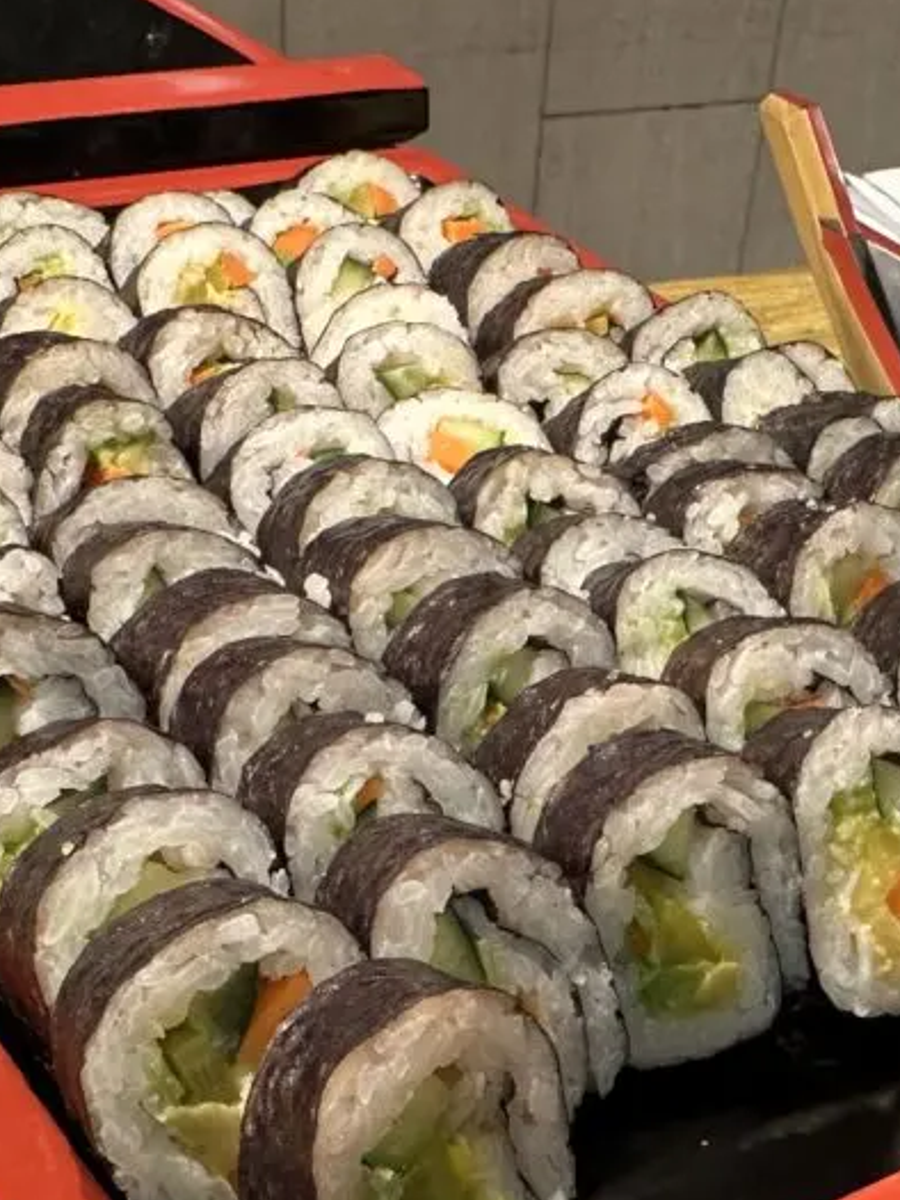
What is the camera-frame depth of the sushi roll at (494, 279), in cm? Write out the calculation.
Edge pixels: (457, 314), (569, 245)
Actual size across the line of sight ≈ 3.1 cm
Size in the image = √((569 - 457)² + (314 - 245)²) = 132 px
Focal length ≈ 1760 px
Depth = focal length · actual size / size in the image = 1760 · 3.1 / 132 = 41.3 cm
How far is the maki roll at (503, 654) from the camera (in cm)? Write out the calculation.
Edge pixels: (413, 700), (583, 601)
Actual size across the line of sight ≈ 3.3 cm
Size in the image = √((583 - 413)² + (700 - 601)²) = 197 px
Depth = focal length · actual size / size in the image = 1760 · 3.3 / 197 = 29.5 cm
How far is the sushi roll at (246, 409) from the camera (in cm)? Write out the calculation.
Edge pixels: (177, 442), (319, 366)
Actual size across the line of sight ≈ 3.2 cm
Size in the image = √((319 - 177)² + (442 - 366)²) = 161 px
Depth = focal length · actual size / size in the image = 1760 · 3.2 / 161 = 35.0 cm
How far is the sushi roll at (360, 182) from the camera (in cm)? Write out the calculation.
Edge pixels: (320, 162), (409, 205)
Actual size across the line of sight ≈ 2.5 cm
Size in the image = √((409 - 320)² + (205 - 162)²) = 99 px
Depth = focal length · actual size / size in the image = 1760 · 2.5 / 99 = 44.4 cm
